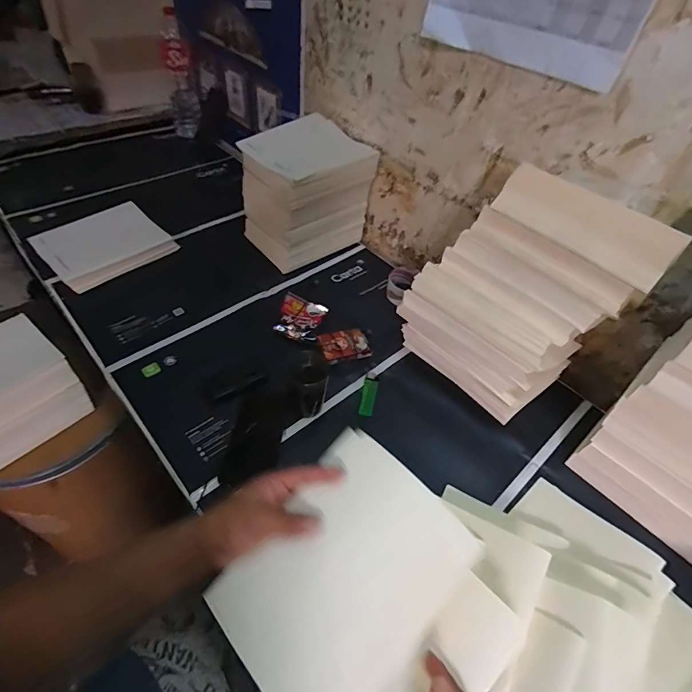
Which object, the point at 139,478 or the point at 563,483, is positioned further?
the point at 139,478

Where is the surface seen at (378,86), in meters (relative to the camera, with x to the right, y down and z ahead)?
(0.061, -0.483, 0.761)

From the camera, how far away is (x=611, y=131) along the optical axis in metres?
0.534

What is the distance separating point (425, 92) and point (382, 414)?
560 mm

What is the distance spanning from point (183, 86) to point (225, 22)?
255mm

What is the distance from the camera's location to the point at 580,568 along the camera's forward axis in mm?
495

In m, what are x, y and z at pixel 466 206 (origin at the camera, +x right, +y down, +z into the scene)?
(0.220, -0.255, 0.745)

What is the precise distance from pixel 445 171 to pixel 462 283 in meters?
0.262

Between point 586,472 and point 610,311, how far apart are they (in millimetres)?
256

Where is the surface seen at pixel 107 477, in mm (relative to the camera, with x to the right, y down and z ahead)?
(-496, 273, 850)

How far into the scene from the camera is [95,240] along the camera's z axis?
0.939 m

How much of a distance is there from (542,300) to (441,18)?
434 millimetres

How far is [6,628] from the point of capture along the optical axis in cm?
32.6

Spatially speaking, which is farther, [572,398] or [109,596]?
[572,398]

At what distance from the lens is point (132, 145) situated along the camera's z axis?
1.331m

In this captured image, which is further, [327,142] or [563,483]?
[327,142]

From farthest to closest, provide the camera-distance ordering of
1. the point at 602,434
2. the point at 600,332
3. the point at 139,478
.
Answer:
the point at 139,478, the point at 600,332, the point at 602,434

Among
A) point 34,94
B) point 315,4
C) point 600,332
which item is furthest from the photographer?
point 34,94

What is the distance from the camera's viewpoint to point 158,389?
2.227 feet

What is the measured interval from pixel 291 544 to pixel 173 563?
110 millimetres

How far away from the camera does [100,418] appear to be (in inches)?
33.34

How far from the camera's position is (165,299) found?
1066mm

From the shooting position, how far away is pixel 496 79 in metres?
0.613
